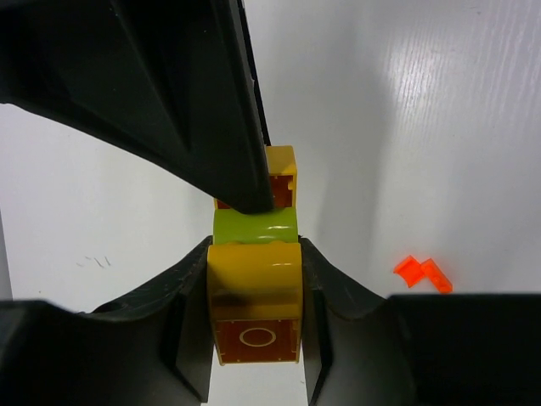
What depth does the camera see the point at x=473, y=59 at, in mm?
196
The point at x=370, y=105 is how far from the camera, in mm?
228
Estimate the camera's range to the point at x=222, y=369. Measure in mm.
344
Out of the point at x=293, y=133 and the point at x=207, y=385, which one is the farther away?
point at x=293, y=133
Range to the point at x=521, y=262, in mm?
205
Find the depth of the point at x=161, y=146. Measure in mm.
103
